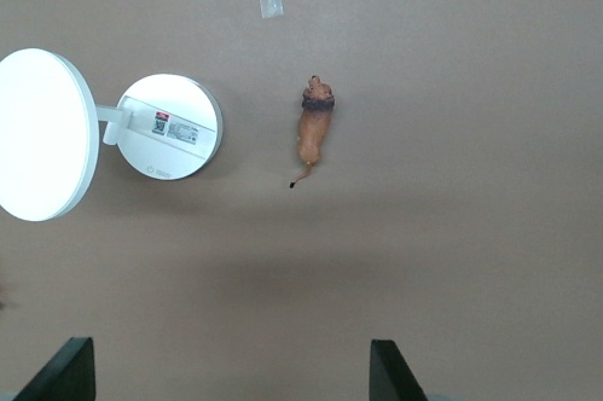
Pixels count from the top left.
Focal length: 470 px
Which way should I jog the tool to line it up with the white round-based stand at (38,118), left or right?
1. left 2. right
1
Would a 100 millimeters advance of the TCP along its approach vector fall short of the white round-based stand at (38,118)?
1. No 2. Yes
2
